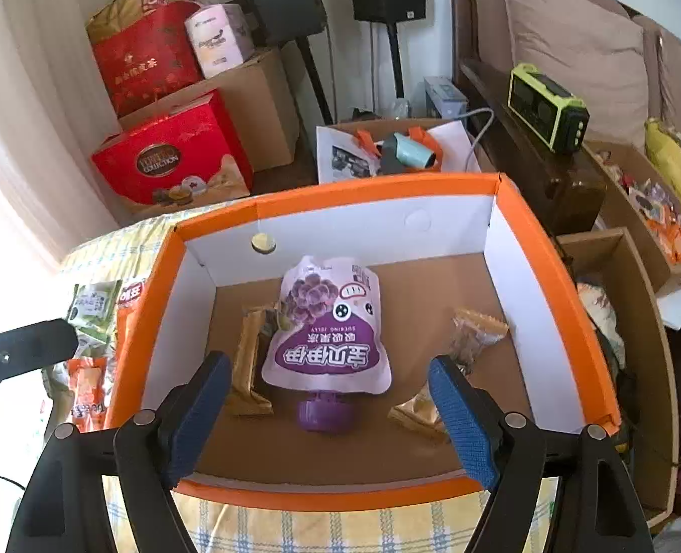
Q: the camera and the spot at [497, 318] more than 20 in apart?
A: No.
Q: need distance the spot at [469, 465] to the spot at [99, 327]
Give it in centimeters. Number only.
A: 34.8
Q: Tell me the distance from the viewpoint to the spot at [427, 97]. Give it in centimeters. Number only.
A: 84.9
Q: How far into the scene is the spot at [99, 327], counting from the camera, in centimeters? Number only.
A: 25.4
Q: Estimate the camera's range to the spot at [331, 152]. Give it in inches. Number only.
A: 23.3
